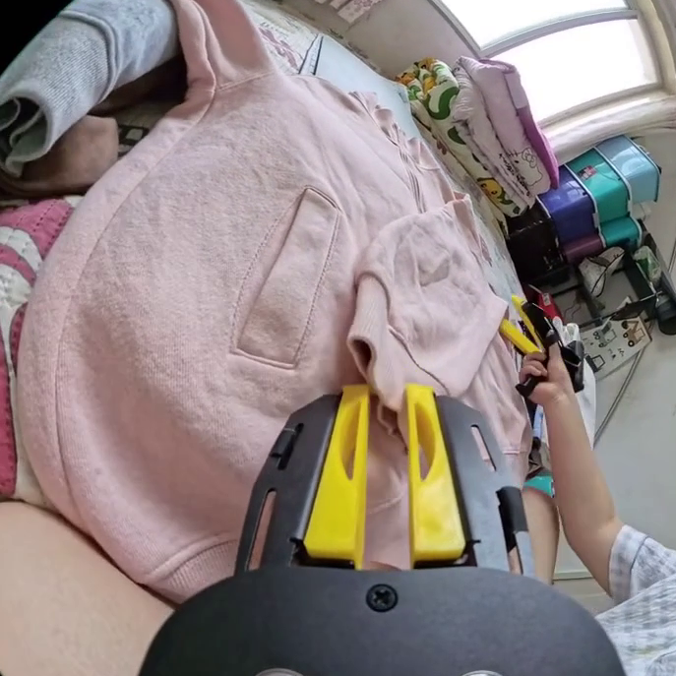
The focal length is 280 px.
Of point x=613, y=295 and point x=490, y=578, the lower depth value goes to point x=490, y=578.
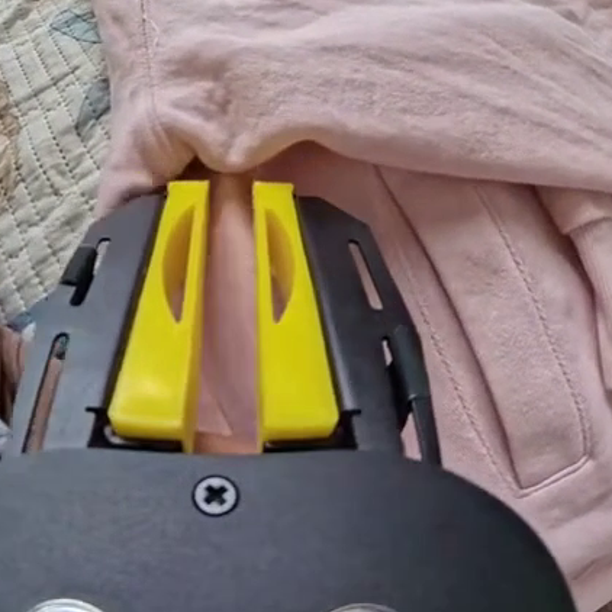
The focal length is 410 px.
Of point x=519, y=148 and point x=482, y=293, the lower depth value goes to point x=519, y=148.
